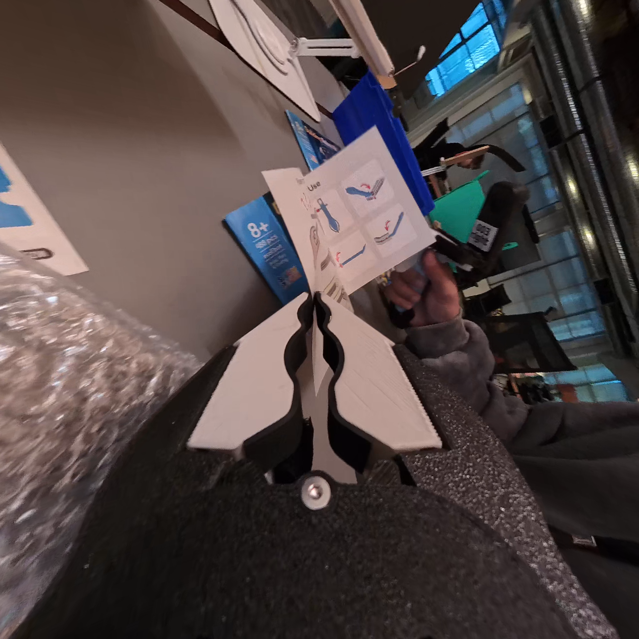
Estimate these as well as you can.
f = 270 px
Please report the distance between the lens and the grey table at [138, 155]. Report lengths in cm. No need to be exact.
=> 18 cm
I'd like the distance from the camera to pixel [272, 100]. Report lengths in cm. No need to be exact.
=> 37 cm
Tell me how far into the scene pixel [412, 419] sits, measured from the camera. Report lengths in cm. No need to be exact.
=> 7 cm
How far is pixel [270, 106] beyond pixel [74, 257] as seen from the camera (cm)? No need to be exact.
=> 23 cm
